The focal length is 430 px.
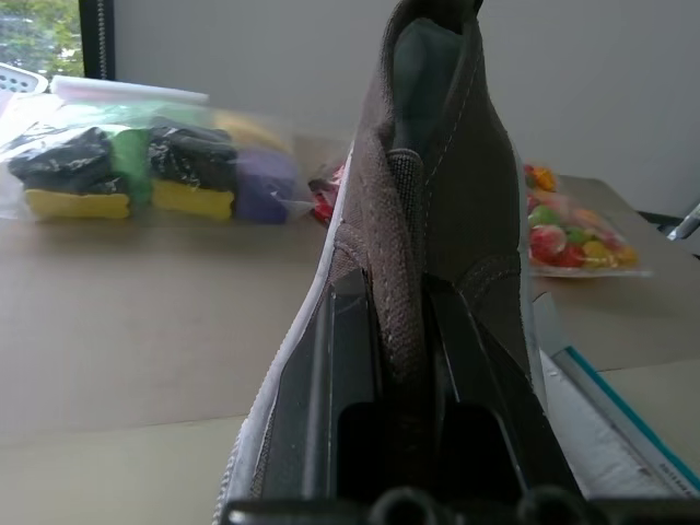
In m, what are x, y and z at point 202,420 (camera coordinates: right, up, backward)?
(-0.083, -0.088, -0.242)

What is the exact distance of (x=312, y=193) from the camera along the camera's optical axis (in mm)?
421

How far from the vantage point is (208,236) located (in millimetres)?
370

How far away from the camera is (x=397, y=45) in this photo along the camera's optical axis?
11.8 cm

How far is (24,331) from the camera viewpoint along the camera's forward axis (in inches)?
9.84

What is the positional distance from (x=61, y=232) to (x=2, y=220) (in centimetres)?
3.9

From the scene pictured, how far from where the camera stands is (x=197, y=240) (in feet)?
1.19

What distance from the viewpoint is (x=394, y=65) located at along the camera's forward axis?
0.12 metres

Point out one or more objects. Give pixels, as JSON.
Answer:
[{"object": "shoes", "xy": [438, 219]}]

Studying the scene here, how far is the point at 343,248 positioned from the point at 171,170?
306 mm

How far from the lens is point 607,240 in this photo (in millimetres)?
469

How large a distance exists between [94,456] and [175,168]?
0.762 feet

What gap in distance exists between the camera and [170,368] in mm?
262

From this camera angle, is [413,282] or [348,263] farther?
[348,263]

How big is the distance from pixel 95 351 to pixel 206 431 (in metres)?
0.09

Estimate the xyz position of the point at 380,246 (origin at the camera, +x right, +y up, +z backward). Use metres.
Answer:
(0.005, 0.003, -0.078)

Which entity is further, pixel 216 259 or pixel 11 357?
pixel 216 259

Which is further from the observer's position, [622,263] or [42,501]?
[622,263]
